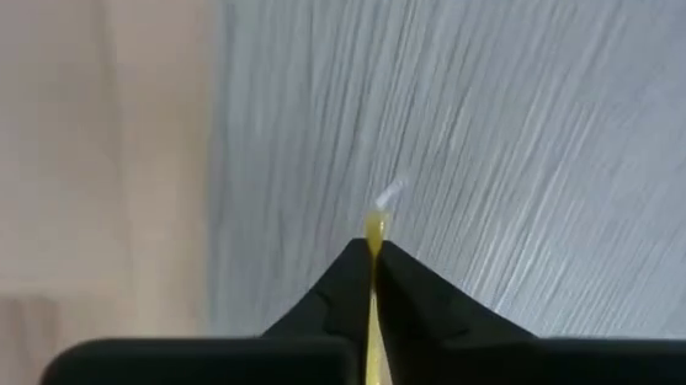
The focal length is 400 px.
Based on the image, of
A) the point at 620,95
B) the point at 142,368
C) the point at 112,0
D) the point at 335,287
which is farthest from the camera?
the point at 620,95

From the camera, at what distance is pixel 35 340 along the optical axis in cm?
14.5

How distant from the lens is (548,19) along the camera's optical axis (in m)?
0.155

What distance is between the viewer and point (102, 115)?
0.130 meters

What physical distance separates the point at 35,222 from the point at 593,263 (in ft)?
0.770

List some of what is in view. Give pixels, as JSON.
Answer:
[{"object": "thin yellow utensil", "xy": [373, 225]}]

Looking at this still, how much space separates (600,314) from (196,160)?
0.205 meters

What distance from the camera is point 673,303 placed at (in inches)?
8.32

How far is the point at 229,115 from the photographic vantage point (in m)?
0.139

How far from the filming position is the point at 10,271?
0.448ft

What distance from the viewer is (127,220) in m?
0.141

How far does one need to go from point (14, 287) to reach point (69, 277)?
18 mm

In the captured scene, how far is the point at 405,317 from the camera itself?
0.246 ft

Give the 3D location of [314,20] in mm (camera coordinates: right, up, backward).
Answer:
(-10, 60, -137)

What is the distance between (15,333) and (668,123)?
0.281 meters

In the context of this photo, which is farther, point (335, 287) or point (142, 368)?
point (335, 287)

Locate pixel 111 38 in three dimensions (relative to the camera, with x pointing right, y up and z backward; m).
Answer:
(-0.074, 0.049, -0.125)

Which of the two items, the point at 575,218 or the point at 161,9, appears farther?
the point at 575,218
